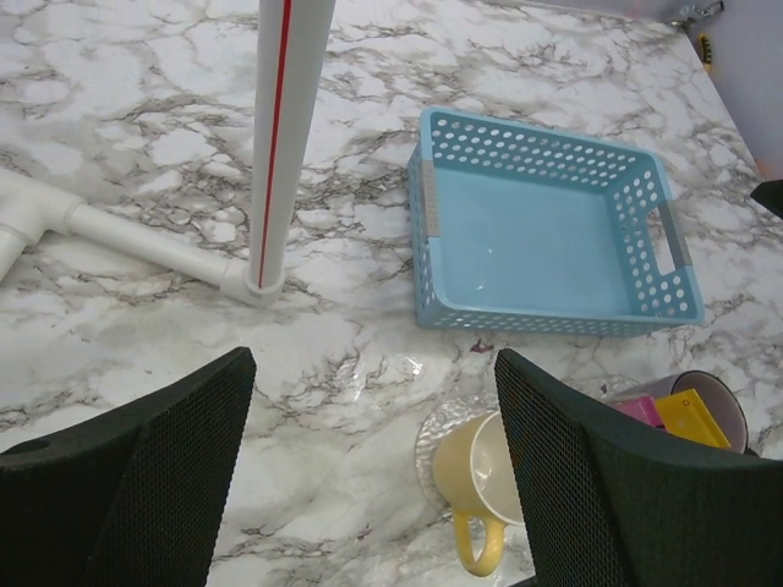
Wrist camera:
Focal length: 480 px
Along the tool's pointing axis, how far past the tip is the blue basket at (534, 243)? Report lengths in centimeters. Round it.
32 centimeters.

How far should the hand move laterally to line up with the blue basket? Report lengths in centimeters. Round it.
17 centimeters to the right.

